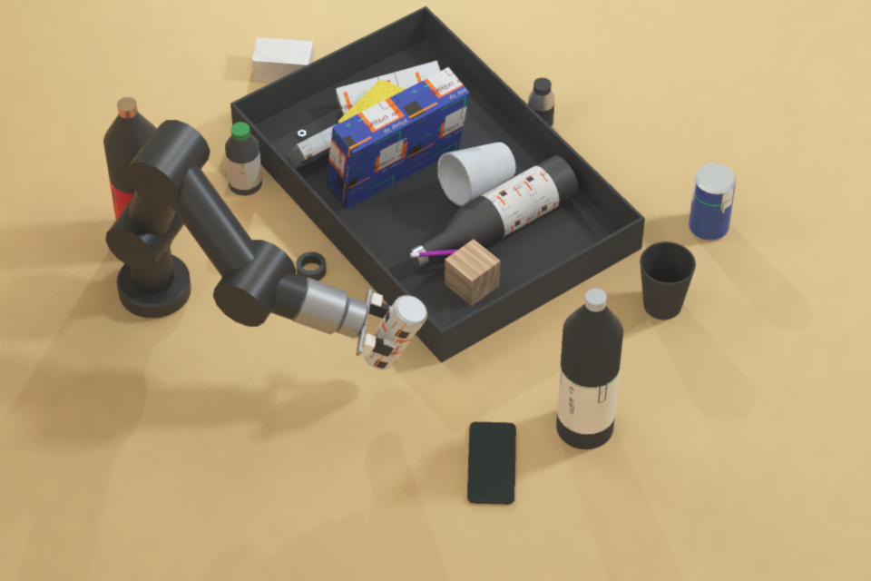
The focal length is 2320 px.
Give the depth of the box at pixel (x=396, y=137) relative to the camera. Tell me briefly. Estimated at 3.7m.
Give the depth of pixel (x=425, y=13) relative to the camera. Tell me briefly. Estimated at 4.0m.
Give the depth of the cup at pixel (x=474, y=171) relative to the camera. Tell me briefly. Estimated at 3.7m.
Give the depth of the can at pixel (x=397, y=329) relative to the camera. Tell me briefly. Estimated at 3.4m.
